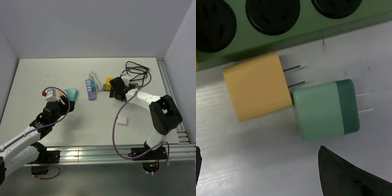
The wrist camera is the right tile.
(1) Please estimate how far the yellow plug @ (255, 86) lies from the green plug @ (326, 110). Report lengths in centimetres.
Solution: roughly 5.4 cm
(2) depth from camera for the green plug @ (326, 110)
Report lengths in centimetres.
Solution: roughly 16.3 cm
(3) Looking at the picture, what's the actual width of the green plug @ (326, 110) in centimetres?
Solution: roughly 4.6 cm
